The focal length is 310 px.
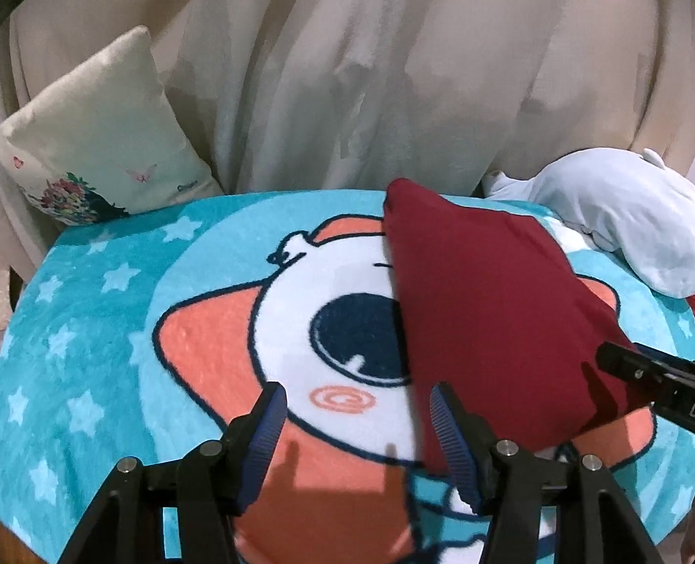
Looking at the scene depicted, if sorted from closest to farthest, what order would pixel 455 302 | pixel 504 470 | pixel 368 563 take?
pixel 504 470 < pixel 368 563 < pixel 455 302

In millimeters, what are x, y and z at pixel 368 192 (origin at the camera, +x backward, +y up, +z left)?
(-404, 122, -28)

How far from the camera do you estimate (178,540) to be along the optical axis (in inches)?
5.31

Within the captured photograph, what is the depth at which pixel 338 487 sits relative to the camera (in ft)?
0.572

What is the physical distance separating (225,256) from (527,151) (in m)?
0.476

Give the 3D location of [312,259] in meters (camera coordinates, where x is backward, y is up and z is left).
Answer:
(-0.313, 0.023, 0.036)

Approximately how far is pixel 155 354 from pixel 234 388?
90 mm

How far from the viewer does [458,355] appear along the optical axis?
0.631 feet

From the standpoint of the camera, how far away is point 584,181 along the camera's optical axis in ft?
1.094

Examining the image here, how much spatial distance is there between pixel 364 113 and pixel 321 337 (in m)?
0.292

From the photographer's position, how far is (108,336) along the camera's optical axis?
0.245 metres

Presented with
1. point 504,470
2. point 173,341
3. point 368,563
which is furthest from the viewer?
point 173,341

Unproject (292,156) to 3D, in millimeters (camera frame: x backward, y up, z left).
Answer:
(-414, 184, 81)

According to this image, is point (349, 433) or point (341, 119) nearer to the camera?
point (349, 433)

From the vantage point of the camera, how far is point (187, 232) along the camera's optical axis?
347 millimetres

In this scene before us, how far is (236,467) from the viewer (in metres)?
0.066

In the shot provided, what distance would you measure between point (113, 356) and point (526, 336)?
361mm

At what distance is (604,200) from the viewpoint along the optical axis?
31.0 cm

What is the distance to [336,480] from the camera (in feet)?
0.582

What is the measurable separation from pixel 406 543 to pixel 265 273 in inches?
10.65

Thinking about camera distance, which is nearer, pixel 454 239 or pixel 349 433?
pixel 349 433

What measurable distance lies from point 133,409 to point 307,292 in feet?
0.649
